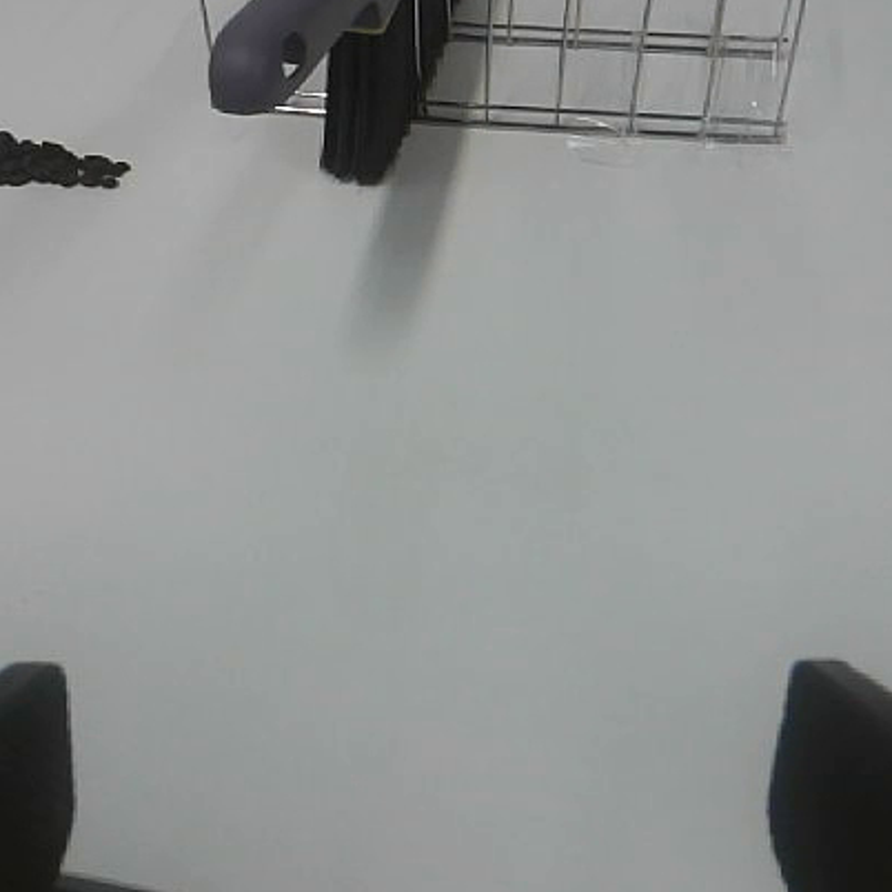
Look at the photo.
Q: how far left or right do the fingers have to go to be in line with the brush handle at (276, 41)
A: Approximately 44 mm left.
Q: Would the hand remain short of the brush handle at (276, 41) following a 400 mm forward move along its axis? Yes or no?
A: No.
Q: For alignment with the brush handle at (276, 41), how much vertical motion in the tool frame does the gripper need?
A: Move 67 mm up.
